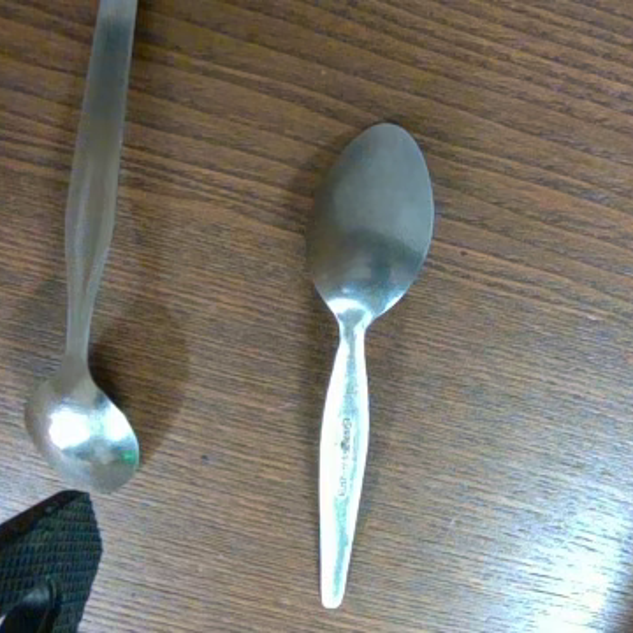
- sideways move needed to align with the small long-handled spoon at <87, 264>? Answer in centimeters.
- 6.3 centimeters to the left
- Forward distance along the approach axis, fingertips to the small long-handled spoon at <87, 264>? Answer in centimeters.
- 4.9 centimeters
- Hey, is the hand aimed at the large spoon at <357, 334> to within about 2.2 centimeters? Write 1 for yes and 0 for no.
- 1
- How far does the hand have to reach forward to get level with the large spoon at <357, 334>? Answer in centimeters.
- 4.7 centimeters
